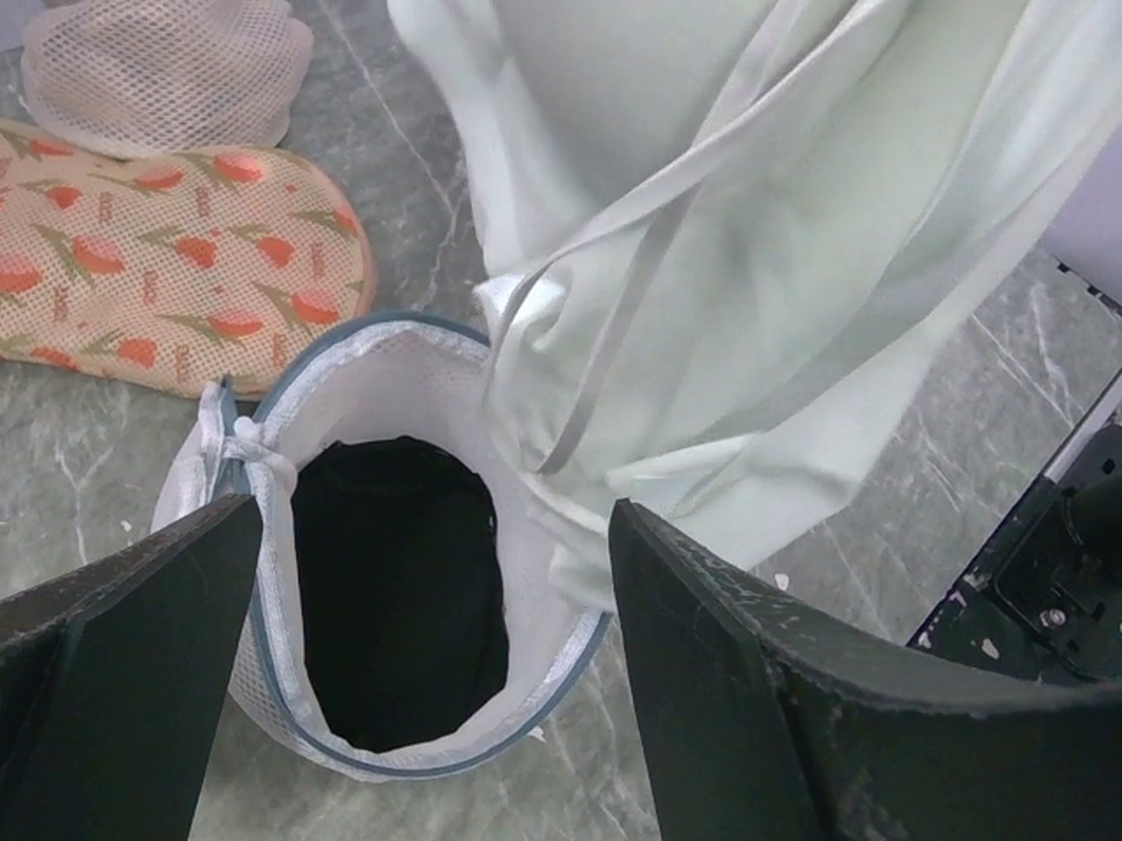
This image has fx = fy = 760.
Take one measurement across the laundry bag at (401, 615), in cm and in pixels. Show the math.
Physical span ≈ 15.3 cm
Opposite edges: (289, 370), (471, 767)
Span in pixels = √((471 − 289)² + (767 − 370)²) = 437 px
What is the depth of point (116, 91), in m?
0.45
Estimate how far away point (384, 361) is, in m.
0.32
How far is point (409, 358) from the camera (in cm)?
32.8
